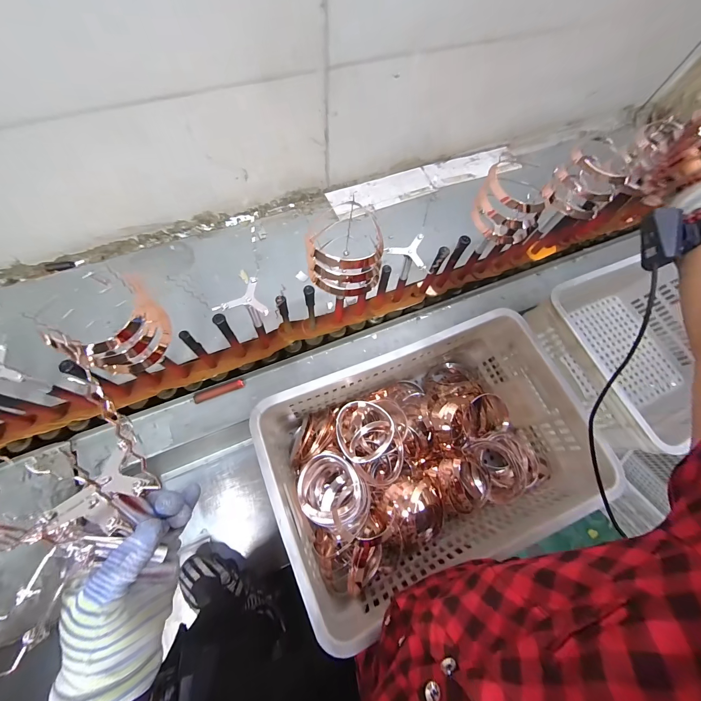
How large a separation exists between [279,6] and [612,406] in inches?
34.77

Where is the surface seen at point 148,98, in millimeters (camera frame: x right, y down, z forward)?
(-360, -448, 537)

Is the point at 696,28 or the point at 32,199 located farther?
the point at 696,28

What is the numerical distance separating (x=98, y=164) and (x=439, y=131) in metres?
0.787

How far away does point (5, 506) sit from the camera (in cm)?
51.7

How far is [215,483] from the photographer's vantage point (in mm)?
705

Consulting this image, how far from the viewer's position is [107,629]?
0.698ft

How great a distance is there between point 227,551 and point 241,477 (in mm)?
151

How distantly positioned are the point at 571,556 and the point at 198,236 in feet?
2.814

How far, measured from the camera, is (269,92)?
0.565m

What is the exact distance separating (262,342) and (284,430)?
0.760 feet

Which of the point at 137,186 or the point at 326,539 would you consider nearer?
the point at 326,539

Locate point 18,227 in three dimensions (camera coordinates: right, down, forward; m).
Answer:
(-0.690, -0.255, 0.627)

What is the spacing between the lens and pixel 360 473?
59.0cm

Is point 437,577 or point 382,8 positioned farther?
point 382,8

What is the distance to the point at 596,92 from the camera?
92.8 centimetres

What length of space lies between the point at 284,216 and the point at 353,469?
2.038 feet

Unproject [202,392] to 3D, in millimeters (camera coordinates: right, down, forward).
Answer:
(-282, 81, 576)

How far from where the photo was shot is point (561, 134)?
0.958m

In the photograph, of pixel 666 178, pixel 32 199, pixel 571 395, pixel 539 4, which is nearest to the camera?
pixel 666 178

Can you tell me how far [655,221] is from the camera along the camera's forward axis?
358mm

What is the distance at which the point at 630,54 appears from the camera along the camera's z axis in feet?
2.950

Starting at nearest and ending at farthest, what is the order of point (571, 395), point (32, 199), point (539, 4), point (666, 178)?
1. point (666, 178)
2. point (571, 395)
3. point (32, 199)
4. point (539, 4)
